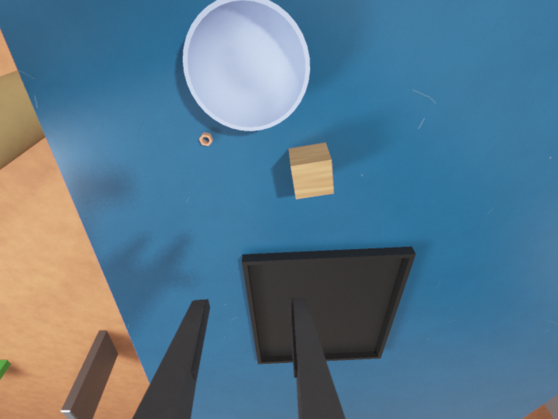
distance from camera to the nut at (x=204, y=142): 268 millimeters
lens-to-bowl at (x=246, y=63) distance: 229 millimeters
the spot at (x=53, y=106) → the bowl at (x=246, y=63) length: 163 millimeters
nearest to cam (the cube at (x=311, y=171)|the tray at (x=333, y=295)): The cube
